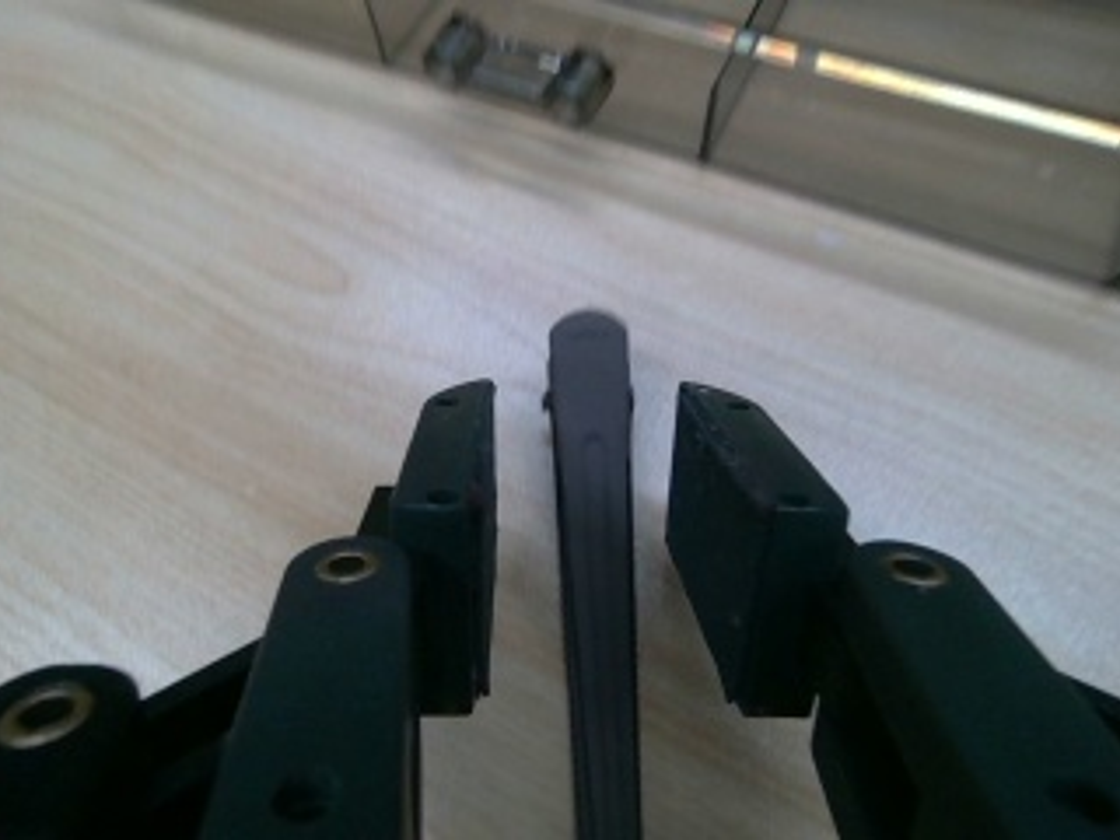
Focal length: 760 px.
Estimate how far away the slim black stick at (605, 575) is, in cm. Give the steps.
Actual size ~ 1.0 cm
Opposite edges: (562, 576), (632, 575)
Apparent size = sqrt((632 - 562)**2 + (576 - 575)**2) = 70 px
Depth = focal length * actual size / apparent size = 760 * 1.0 / 70 = 10.9 cm
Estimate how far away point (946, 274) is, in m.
0.131
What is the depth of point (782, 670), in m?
0.075
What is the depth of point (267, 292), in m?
0.141
